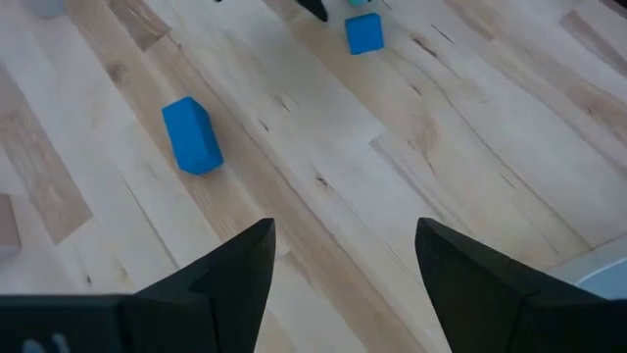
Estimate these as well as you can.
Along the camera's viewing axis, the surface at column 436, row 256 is 9.0 cm out.
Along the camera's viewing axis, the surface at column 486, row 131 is 27.0 cm out.
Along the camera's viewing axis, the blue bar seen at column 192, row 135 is 27.3 cm out.
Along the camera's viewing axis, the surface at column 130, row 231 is 29.4 cm out.
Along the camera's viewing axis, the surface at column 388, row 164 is 27.6 cm out.
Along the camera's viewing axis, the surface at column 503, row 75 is 27.9 cm out.
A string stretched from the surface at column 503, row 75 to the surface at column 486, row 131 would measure 5.6 cm.
